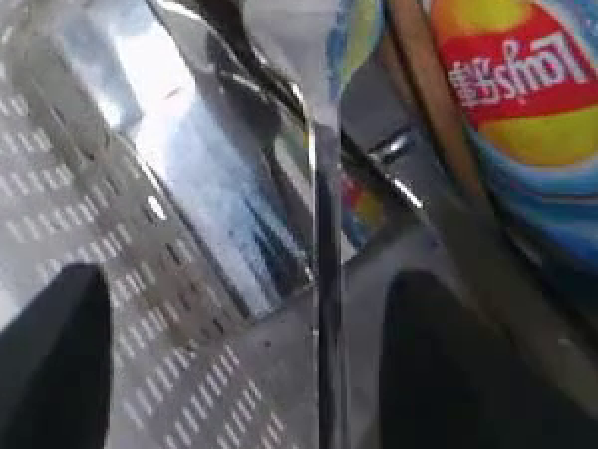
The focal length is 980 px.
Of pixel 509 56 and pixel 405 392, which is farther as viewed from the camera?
pixel 509 56

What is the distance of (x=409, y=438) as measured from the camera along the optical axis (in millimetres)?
109

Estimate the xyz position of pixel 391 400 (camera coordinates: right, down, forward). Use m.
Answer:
(0.010, 0.020, 0.116)

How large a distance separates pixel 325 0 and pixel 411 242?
0.212 ft

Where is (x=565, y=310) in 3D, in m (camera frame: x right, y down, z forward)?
(0.056, 0.018, 0.220)

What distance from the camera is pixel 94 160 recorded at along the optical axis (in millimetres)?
205

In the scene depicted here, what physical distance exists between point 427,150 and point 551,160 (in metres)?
0.025

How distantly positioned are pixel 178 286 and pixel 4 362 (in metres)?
0.117

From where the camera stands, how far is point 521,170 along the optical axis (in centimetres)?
19.0

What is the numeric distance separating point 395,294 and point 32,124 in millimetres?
119

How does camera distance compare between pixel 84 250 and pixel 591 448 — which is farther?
pixel 84 250

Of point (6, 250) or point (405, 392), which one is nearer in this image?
point (405, 392)

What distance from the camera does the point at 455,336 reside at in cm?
10.2

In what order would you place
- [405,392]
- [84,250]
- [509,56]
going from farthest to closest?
1. [84,250]
2. [509,56]
3. [405,392]

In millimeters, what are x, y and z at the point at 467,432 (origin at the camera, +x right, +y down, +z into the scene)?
(14, 17, 89)

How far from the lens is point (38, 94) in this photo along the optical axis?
0.668ft

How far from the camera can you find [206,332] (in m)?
0.210

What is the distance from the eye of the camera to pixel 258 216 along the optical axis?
7.92 inches

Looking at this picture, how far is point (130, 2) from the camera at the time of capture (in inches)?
7.62

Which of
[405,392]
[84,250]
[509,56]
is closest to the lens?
[405,392]

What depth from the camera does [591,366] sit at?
0.219 metres

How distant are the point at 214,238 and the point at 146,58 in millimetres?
39
